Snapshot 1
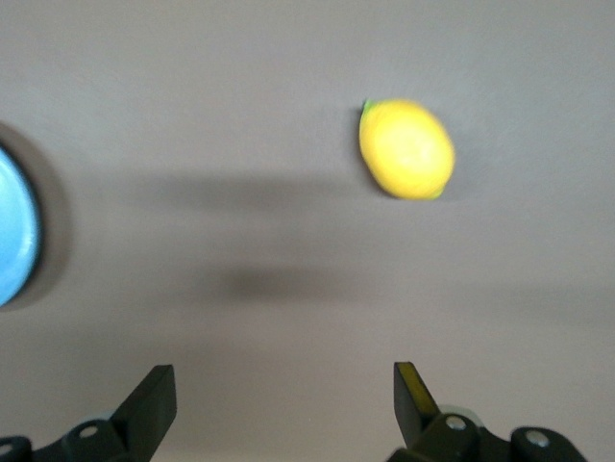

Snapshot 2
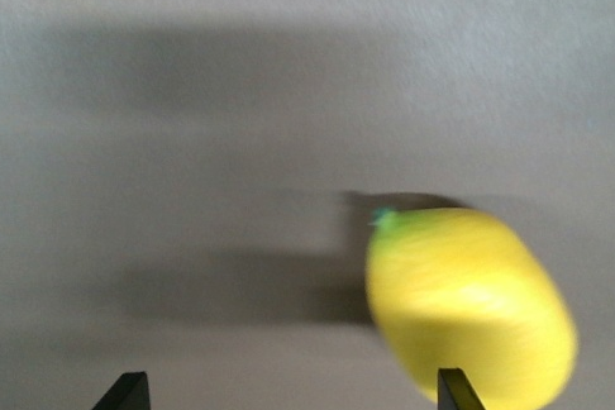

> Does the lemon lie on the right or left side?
Right
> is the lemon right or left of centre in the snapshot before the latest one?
Right
